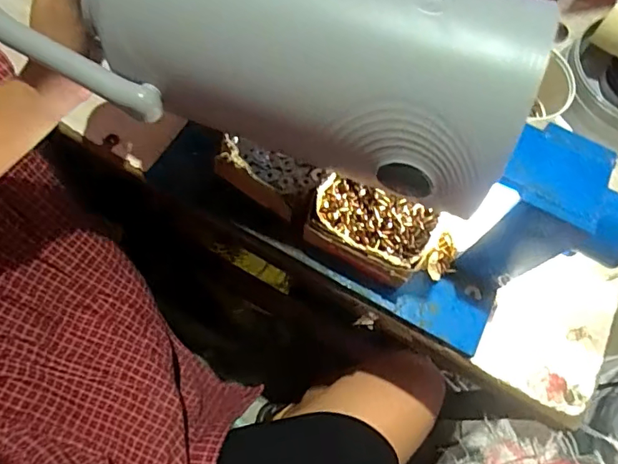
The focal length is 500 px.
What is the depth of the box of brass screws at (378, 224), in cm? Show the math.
Opposite edges: (310, 204), (422, 253)
Actual size: about 11.1 cm
Size in pixels = sqrt((422 - 310)^2 + (253 - 204)^2) = 122 px
Distance = focal length * actual size / size in pixels = 500 * 11.1 / 122 = 45.5 cm
